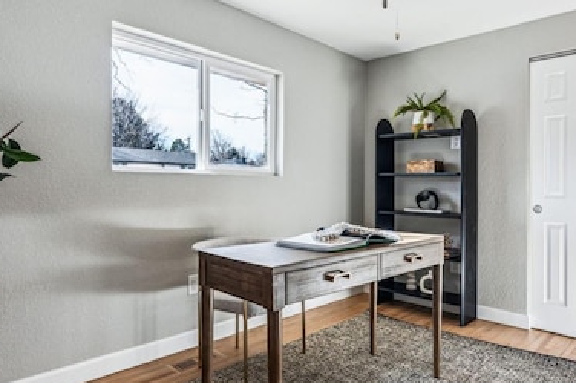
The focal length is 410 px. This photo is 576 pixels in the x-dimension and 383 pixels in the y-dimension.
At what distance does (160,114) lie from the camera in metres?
2.81

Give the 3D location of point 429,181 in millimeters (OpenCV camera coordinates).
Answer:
(1341, -93, 3771)

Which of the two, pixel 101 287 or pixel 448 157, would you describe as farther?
pixel 448 157

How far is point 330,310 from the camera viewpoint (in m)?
3.60

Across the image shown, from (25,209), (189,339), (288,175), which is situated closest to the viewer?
(25,209)

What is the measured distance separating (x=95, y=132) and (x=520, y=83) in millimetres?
3046

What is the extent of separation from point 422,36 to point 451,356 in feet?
8.34

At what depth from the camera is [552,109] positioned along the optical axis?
2971mm

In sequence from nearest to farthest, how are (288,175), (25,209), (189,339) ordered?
(25,209), (189,339), (288,175)

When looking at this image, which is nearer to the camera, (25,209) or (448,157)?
(25,209)

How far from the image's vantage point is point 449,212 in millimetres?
3453

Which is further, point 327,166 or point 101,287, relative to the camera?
point 327,166

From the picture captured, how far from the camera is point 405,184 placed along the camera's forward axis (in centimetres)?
396

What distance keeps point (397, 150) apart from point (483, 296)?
60.7 inches

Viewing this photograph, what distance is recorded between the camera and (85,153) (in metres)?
2.38

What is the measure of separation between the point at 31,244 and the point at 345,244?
5.23 ft

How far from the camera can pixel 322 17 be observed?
3176 mm

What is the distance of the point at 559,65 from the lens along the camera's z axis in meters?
2.94

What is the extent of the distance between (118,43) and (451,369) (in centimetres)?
281

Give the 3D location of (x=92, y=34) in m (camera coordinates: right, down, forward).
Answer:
(-1.08, -0.88, 2.41)

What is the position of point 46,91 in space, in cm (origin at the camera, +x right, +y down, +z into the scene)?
(-123, -52, 224)

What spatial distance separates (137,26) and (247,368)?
2097 millimetres

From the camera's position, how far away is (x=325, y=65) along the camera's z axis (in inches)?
150
